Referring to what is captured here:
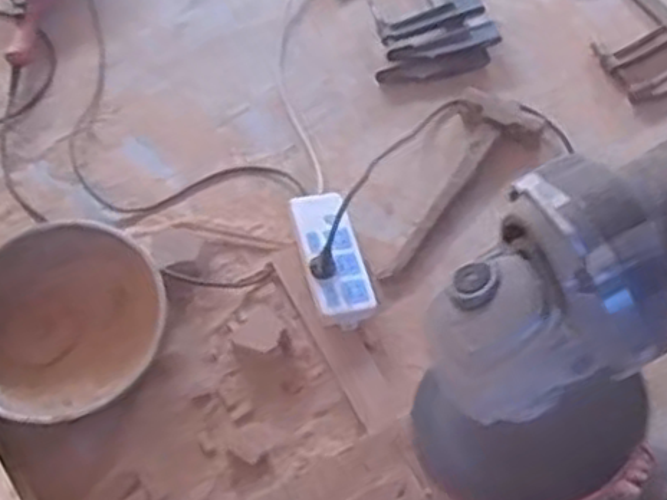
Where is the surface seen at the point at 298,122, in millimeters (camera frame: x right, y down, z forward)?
(-52, -191, 1419)

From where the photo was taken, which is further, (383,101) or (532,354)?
(383,101)

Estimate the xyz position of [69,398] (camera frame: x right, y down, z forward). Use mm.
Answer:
(-339, 192, 1230)

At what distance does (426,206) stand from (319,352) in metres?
0.263

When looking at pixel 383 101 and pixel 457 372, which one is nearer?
pixel 457 372

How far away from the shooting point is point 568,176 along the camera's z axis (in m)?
0.333

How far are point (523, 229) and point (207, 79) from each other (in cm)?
120.3

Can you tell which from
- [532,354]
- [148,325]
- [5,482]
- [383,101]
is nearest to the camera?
[532,354]

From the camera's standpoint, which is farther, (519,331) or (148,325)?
(148,325)

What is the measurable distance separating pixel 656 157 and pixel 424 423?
0.484 feet

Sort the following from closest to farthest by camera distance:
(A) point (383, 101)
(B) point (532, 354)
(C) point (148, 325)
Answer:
(B) point (532, 354)
(C) point (148, 325)
(A) point (383, 101)

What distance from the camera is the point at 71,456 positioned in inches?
46.59

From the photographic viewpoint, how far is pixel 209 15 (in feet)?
5.097

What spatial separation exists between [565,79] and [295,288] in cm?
53.2

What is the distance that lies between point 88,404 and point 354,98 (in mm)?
590

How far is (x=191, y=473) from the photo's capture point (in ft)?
3.886

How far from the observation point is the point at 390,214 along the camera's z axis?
1322mm

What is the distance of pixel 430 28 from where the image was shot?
4.809ft

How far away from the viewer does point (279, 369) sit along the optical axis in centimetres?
122.8

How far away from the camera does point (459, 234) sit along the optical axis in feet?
4.289

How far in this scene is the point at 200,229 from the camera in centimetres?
135.7

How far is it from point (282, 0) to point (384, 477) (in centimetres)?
119.9

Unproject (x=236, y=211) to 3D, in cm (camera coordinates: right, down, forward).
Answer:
(-14.0, -5.5, 138.0)
